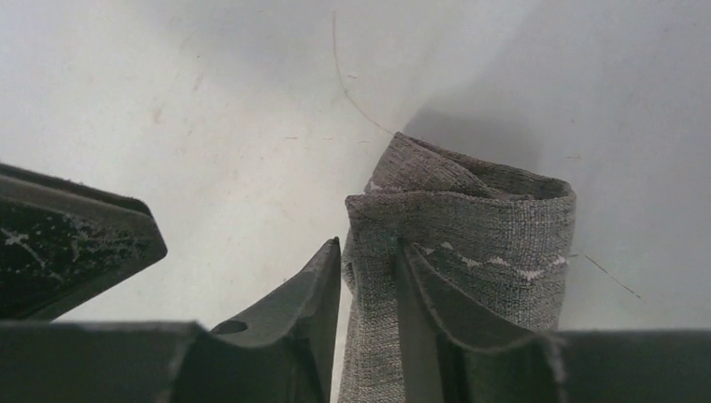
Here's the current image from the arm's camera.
The scene depth at the point at (107, 88) is 22.4 centimeters.
From the camera's viewpoint, the closer of the point at (558, 235) and the point at (209, 12) is the point at (558, 235).
The distance separating the point at (401, 202) and the point at (107, 88) is roughly 18.4 centimeters.
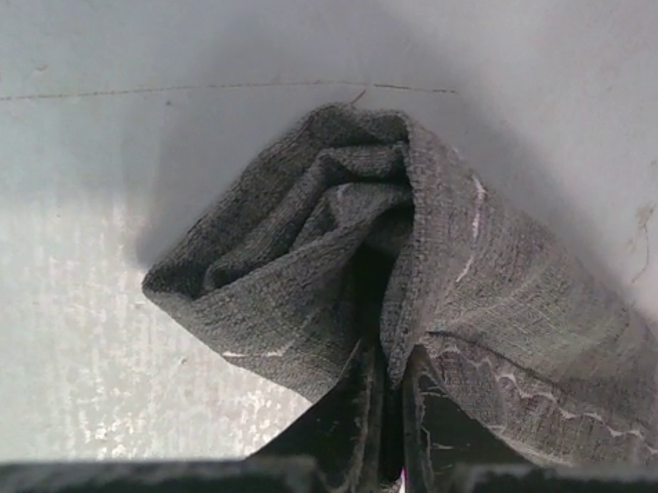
The scene depth at the point at (286, 124) is 14.5 centimeters.
From the camera's viewpoint, the closer of the point at (650, 363) and the point at (414, 223) is the point at (414, 223).
The distance separating the point at (414, 223) and the point at (223, 344) is roughly 5.2 centimeters.
